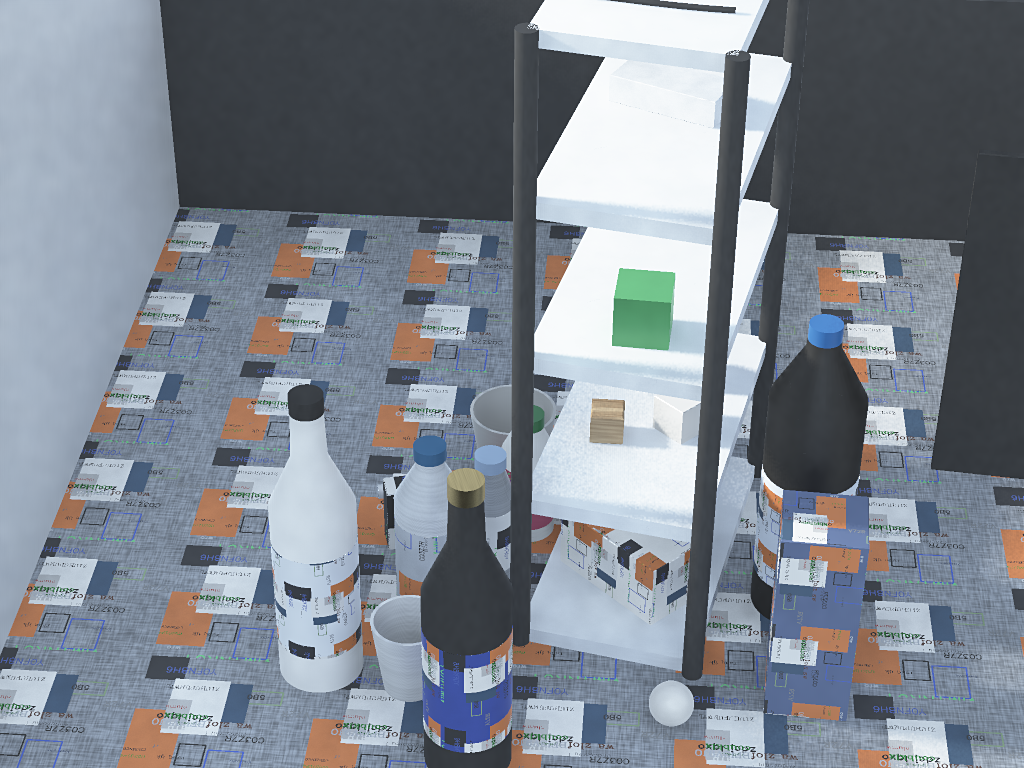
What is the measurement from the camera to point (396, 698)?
1.90m

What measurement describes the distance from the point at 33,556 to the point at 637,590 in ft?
1.91

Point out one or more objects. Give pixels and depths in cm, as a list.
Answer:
- cube [643, 309]: 177.2 cm
- block [676, 417]: 192.4 cm

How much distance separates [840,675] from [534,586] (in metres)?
0.32

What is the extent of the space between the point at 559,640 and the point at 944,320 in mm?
710

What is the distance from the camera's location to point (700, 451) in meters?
1.78

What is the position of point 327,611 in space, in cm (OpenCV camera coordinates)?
(-16.1, 19.8, 185.3)

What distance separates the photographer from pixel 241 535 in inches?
82.18

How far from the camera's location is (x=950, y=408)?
1931 millimetres

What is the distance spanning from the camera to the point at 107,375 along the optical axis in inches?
90.17

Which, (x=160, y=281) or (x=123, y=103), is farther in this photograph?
(x=160, y=281)

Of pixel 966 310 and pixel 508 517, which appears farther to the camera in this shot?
pixel 508 517

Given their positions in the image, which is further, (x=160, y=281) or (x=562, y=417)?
(x=160, y=281)

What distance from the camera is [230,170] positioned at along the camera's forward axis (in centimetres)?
257.3

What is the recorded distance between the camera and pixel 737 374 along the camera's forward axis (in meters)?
2.03

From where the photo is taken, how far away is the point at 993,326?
187.4 cm

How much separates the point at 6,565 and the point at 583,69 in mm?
917

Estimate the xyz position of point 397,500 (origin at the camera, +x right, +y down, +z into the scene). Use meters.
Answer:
(-0.103, 0.105, 1.911)
